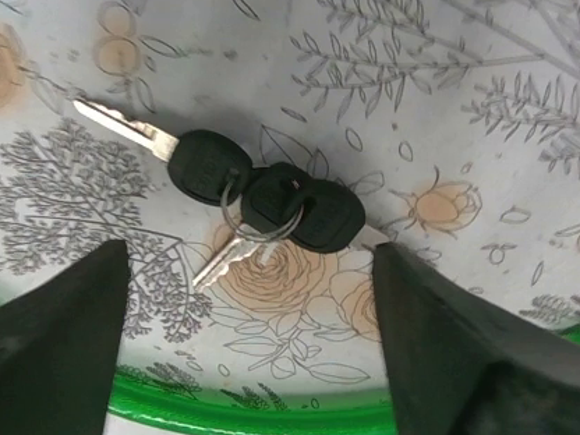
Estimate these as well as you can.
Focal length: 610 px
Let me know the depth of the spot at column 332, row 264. roughly 19.3 cm
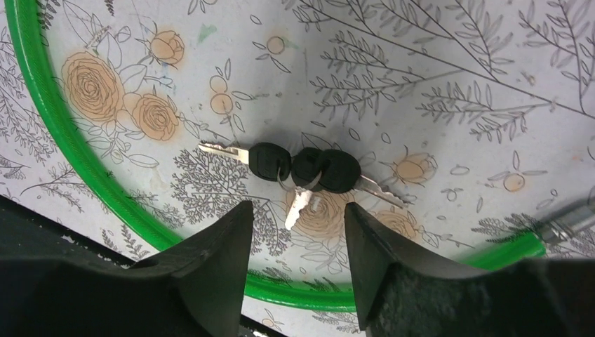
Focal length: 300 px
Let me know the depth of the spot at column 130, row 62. roughly 16.2 cm
